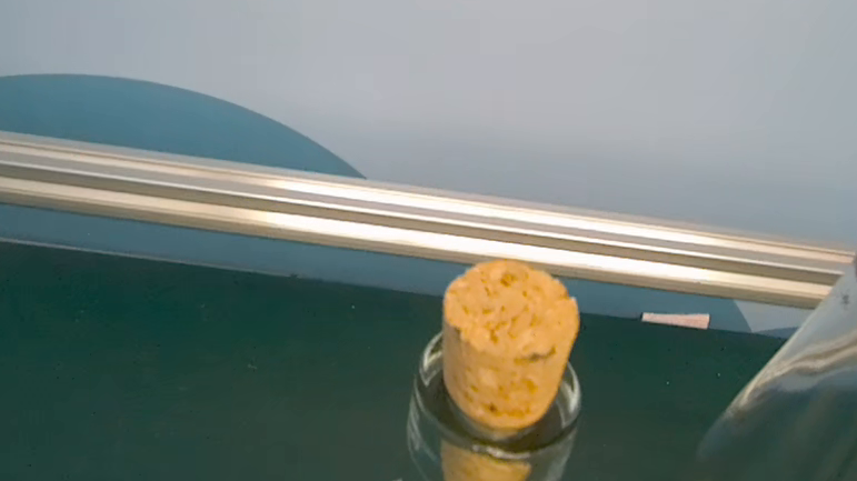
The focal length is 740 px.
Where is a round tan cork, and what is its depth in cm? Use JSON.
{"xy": [507, 308], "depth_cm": 12.3}
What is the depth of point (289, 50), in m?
0.443
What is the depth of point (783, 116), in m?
0.454
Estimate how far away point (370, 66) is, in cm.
44.8
